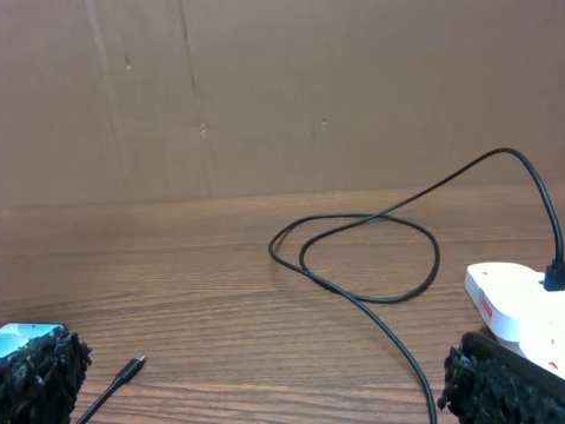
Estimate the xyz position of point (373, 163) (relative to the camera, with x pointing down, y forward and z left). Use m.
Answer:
(-0.077, 0.609, -0.144)

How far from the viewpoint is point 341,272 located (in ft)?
1.405

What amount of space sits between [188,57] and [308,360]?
458 mm

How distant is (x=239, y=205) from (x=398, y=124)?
0.275m

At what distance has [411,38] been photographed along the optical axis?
52.9 centimetres

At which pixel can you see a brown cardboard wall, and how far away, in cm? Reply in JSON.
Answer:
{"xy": [310, 81], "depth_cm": 56.4}

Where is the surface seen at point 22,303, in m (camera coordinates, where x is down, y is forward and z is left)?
(0.104, 0.424, 0.296)

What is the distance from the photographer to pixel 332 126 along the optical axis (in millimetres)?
589

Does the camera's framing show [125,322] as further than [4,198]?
No

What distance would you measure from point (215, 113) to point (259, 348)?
1.257 feet

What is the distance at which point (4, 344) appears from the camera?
1.169ft

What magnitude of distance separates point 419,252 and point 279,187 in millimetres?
264

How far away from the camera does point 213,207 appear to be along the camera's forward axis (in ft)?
2.019

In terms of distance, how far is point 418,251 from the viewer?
1.491 feet

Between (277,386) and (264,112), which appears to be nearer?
(277,386)

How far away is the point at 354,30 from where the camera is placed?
530 millimetres

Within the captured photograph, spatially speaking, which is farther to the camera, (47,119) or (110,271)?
(47,119)

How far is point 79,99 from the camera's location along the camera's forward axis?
0.598m
